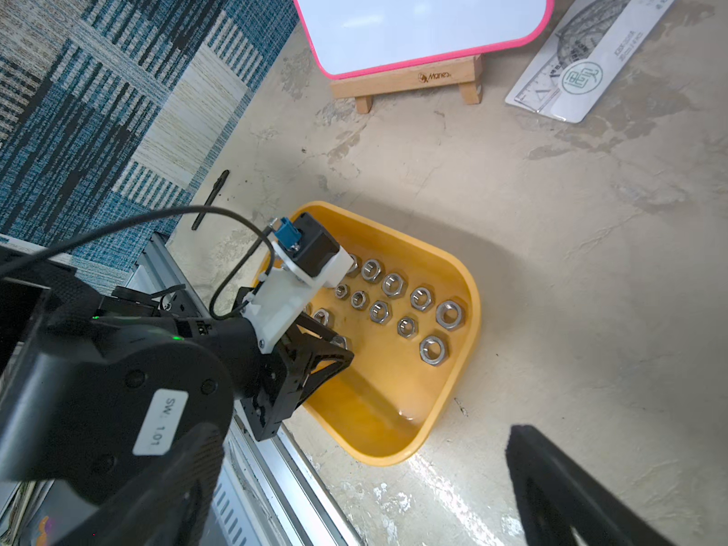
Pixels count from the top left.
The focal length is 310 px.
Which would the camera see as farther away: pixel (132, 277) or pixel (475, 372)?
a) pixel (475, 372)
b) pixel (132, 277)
b)

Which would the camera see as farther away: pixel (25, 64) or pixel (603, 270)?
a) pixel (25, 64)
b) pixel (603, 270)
a)

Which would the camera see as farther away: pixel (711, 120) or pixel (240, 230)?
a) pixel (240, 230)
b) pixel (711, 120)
a)

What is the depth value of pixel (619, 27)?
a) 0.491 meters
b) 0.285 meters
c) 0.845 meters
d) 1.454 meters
b)

